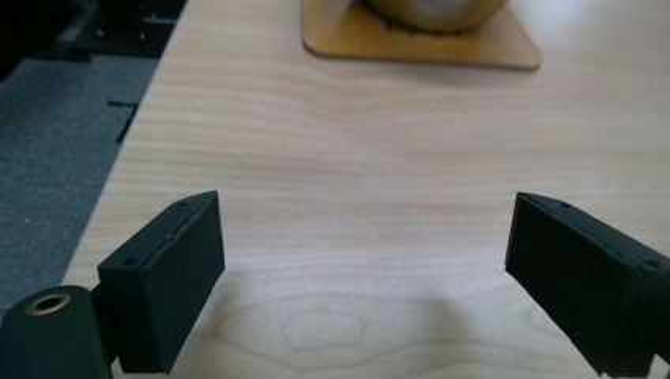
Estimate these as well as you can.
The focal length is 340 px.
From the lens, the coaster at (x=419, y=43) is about 195mm away.
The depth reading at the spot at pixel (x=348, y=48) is 186mm.
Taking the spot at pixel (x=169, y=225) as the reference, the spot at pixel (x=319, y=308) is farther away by 35mm.
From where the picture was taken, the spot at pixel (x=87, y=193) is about 859mm away.
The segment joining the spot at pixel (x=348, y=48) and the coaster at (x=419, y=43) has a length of 43mm.
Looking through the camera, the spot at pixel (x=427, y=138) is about 157mm away.
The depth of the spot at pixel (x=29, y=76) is 1078mm.
